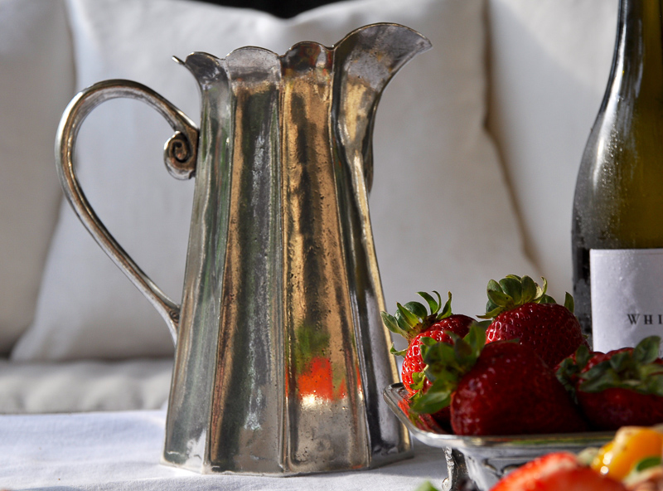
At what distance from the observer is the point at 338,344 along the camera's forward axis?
0.39 meters

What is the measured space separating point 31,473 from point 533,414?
12.2 inches

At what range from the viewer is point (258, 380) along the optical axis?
15.0 inches

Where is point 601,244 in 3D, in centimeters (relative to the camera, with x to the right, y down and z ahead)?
(25, 0, 63)

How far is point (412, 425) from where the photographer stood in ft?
0.82

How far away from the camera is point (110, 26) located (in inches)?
36.0

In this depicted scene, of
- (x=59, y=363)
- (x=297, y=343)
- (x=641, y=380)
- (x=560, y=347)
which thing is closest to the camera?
(x=641, y=380)

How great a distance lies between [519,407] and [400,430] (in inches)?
7.2

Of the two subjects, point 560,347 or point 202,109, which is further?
point 202,109

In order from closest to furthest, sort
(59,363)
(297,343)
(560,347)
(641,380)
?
(641,380)
(560,347)
(297,343)
(59,363)

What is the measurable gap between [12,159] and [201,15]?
31 centimetres

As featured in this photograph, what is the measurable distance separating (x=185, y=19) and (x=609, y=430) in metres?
0.83

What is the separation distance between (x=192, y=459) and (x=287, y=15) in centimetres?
91

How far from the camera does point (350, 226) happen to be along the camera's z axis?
411mm

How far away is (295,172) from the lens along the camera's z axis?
0.40 m

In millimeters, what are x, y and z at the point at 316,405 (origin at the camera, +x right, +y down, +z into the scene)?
(-8, 89, 379)

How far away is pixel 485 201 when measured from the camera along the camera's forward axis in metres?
0.87

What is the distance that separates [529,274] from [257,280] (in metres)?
0.53

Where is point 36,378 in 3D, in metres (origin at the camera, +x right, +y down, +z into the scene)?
(-0.30, 0.14, 0.70)

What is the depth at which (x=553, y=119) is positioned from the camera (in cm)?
91

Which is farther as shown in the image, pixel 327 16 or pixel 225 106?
pixel 327 16

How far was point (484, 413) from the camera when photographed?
24 cm

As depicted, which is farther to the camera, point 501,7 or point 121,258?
point 501,7
